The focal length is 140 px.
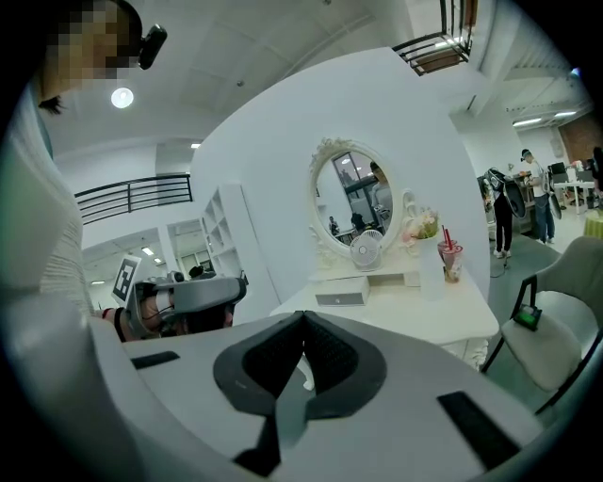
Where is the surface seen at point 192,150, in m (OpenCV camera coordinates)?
(-3.415, -2.837, 3.256)

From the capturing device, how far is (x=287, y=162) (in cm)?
94.9

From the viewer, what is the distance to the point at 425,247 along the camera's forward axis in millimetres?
393

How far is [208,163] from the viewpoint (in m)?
1.877

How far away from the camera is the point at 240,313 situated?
1.162 m

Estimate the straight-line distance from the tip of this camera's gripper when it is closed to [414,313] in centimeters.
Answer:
52.3

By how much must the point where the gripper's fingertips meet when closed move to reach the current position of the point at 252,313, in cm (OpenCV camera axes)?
(-48.7, 62.8, 112.8)

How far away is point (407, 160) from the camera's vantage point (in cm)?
51.8

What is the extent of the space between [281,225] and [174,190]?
11.576 feet

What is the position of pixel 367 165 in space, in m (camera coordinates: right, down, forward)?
(0.334, -0.400, 0.649)

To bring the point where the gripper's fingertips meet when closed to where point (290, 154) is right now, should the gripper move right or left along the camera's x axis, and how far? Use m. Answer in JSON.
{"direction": "left", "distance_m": 0.085}

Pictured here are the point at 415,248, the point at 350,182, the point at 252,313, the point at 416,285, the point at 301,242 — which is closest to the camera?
the point at 416,285

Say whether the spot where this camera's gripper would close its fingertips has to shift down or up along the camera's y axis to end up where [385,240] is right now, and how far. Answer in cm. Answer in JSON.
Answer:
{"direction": "up", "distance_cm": 6.1}

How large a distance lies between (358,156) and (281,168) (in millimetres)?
580

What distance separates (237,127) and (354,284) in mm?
1865

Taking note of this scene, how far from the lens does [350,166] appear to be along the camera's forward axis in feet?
2.343

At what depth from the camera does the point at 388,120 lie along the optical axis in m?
0.504

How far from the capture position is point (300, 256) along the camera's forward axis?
1089mm

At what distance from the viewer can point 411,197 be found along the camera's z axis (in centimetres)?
54.8

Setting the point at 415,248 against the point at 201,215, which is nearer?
the point at 415,248

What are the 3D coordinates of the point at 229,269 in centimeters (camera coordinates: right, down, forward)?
(-99.1, 37.1, 175.4)

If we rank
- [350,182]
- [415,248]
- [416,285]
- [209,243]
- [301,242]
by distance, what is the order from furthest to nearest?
[209,243], [301,242], [350,182], [415,248], [416,285]

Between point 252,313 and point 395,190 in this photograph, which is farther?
point 252,313

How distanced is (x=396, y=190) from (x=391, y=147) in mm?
214

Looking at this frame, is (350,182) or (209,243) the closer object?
(350,182)

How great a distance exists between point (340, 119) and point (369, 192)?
0.458 meters

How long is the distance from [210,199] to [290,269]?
123.2 centimetres
